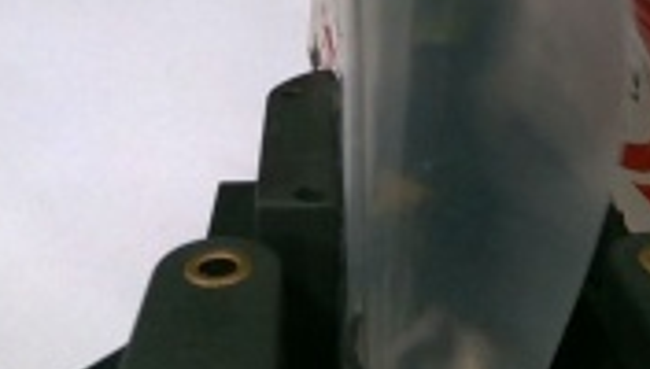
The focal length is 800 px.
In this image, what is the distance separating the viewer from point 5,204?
0.377 meters

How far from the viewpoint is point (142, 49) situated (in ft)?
1.484

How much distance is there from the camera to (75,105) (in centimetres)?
42.2

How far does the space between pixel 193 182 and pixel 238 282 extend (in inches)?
12.32

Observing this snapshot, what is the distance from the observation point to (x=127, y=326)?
333 mm

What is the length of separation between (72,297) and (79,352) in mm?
27

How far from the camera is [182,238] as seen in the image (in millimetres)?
362

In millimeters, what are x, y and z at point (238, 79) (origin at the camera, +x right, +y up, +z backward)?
(-47, 58, -432)

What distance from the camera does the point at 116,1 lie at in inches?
19.03

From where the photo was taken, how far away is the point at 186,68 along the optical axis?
1.442 feet

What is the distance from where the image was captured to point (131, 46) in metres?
0.454

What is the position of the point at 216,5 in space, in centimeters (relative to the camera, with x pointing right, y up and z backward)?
(-6.6, 10.9, -47.7)

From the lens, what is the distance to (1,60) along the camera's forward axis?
0.449 m

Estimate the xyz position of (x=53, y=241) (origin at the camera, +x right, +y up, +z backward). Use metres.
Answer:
(-0.121, -0.025, -0.363)

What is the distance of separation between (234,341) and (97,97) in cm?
38.2

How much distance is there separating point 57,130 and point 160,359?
0.369 m

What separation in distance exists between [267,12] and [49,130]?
0.474 feet
